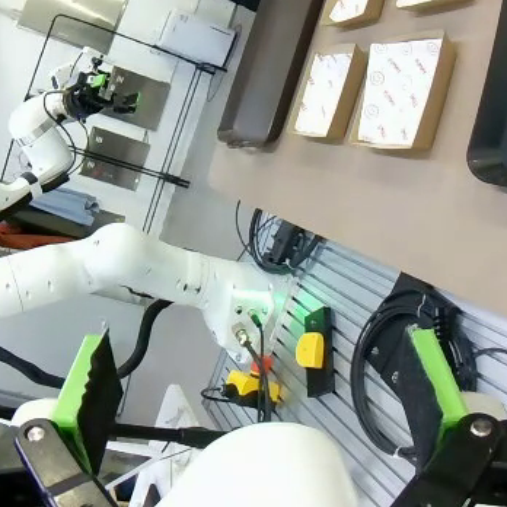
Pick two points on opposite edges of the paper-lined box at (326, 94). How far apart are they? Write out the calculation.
Physical size ≈ 14.5 cm
Edge pixels: (313, 137), (343, 46)
Size in pixels = √((343 − 313)² + (137 − 46)²) = 96 px
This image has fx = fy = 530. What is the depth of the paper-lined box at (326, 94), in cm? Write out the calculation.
Depth = focal length × physical size / size in pixels = 530 × 14.5 / 96 = 80.1 cm
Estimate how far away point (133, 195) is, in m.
4.425
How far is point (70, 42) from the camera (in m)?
4.032
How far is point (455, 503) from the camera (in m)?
0.074
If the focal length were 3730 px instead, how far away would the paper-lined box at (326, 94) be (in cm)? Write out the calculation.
Depth = focal length × physical size / size in pixels = 3730 × 14.5 / 96 = 563.4 cm
